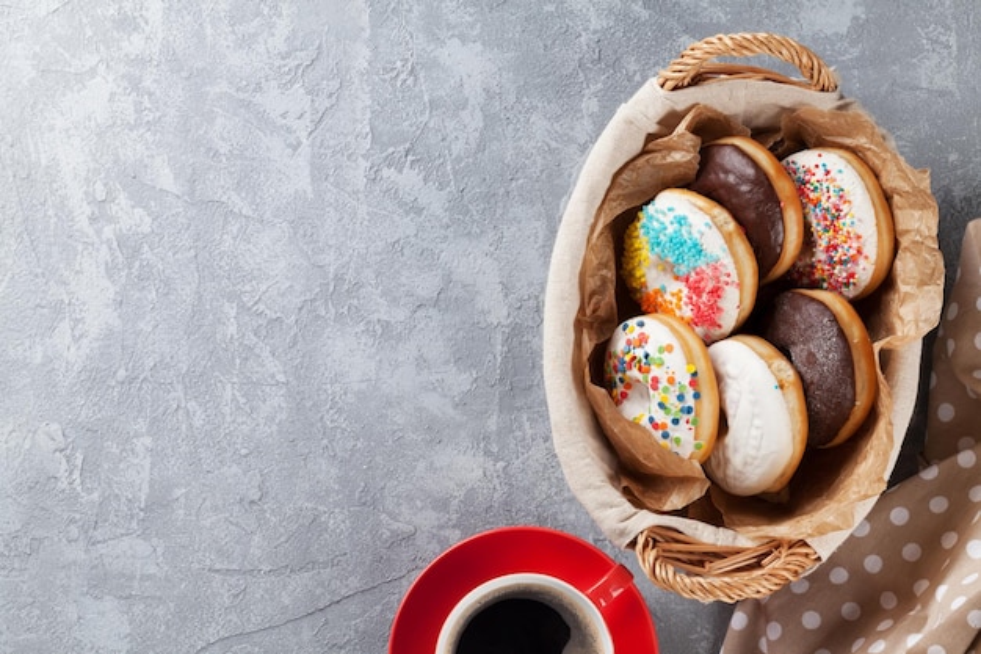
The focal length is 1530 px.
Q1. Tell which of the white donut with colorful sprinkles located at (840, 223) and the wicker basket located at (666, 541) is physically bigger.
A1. wicker basket

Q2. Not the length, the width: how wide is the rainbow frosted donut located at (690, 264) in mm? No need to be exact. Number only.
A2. 82

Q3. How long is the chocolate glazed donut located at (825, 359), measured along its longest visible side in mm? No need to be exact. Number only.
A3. 83

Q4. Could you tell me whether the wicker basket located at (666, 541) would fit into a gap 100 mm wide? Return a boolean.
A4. False

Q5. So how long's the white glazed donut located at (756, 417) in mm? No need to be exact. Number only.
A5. 83

